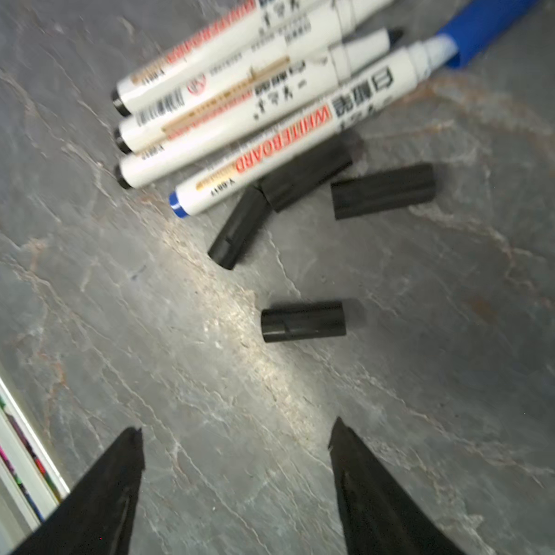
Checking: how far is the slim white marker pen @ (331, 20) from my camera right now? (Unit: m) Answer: 0.11 m or so.
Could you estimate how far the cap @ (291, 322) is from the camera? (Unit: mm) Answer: Around 130 mm.
